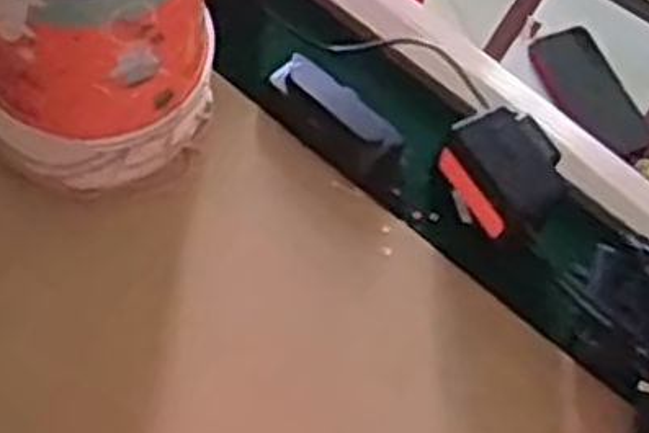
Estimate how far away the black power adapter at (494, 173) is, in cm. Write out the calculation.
Edges: (458, 122), (540, 226)
Physical size: about 8.9 cm
Size in pixels = sqrt((540 - 458)^2 + (226 - 122)^2) = 132 px
Focal length: about 1040 px
Depth = focal length * physical size / size in pixels = 1040 * 8.9 / 132 = 70.1 cm
